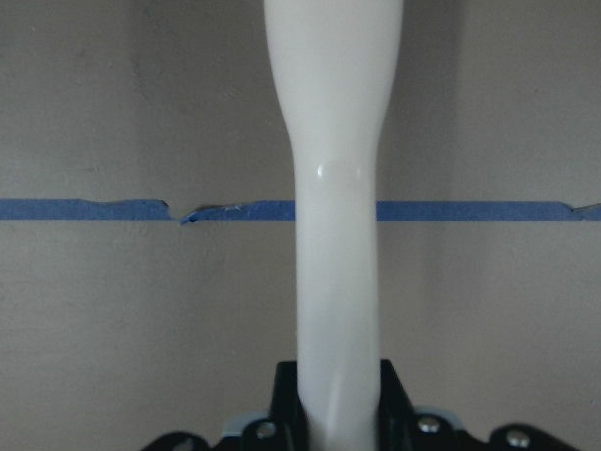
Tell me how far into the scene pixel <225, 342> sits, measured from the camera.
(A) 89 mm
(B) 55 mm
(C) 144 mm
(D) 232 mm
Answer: D
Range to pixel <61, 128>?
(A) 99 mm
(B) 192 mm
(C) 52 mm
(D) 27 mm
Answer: B
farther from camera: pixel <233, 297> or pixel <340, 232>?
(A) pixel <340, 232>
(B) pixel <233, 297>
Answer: B
